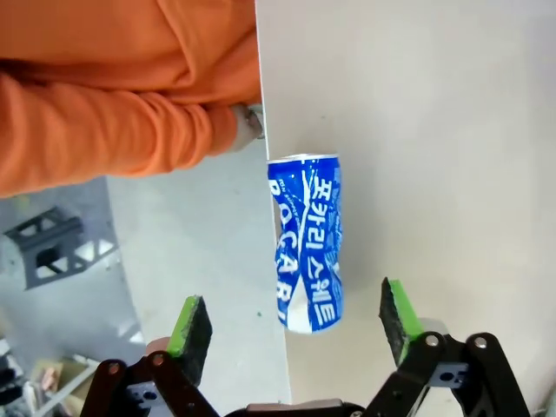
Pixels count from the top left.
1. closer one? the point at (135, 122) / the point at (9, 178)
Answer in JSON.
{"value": "point at (9, 178)"}
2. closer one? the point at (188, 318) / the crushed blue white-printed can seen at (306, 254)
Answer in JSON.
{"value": "point at (188, 318)"}
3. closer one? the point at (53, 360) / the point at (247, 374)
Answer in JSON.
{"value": "point at (247, 374)"}
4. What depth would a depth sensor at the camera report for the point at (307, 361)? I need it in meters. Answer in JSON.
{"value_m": 0.28}
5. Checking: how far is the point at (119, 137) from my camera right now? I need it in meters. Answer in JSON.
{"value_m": 0.27}
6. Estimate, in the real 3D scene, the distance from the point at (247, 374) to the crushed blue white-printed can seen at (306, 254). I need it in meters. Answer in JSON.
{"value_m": 1.40}
